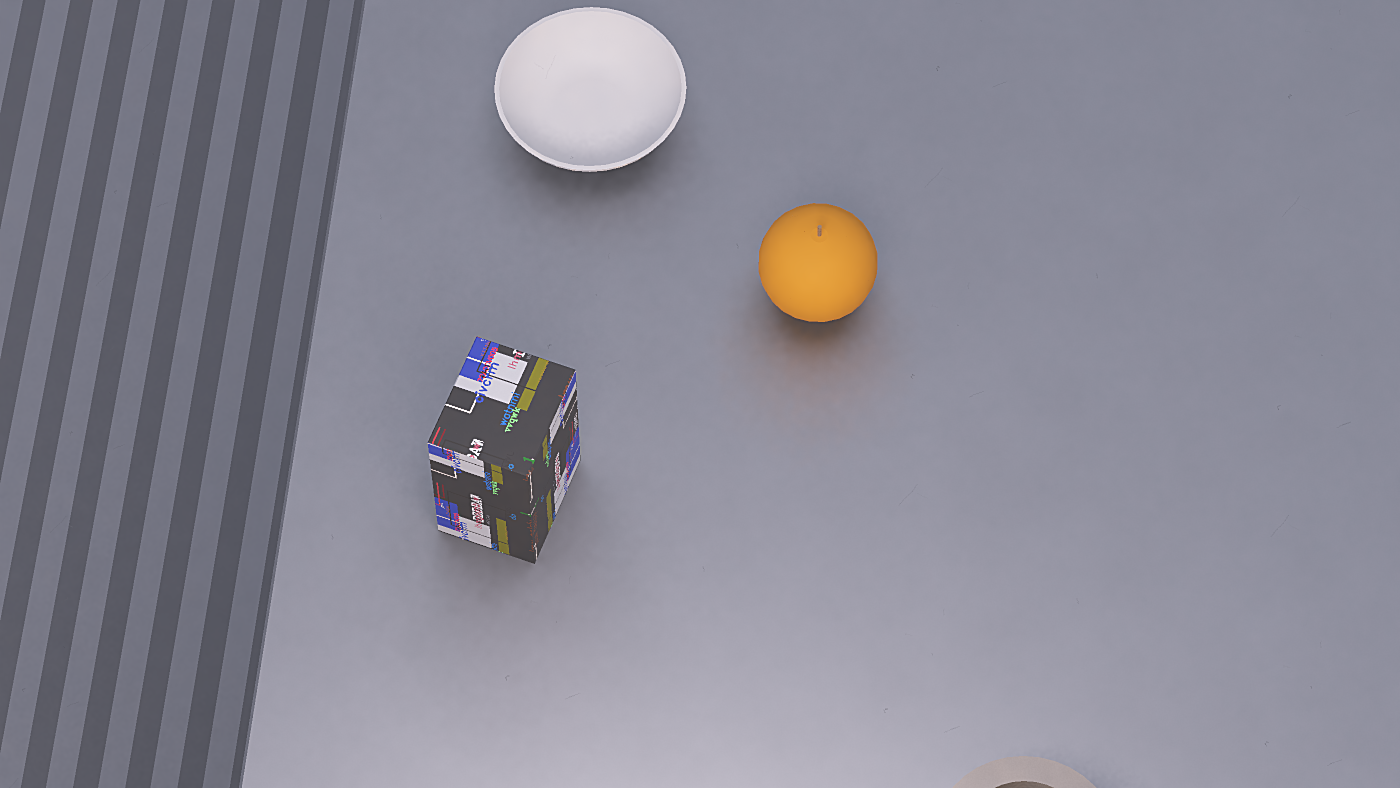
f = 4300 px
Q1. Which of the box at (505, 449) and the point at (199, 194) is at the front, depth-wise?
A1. The box at (505, 449)

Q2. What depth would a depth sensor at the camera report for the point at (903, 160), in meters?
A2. 2.75 m

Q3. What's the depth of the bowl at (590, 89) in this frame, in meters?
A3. 2.78 m

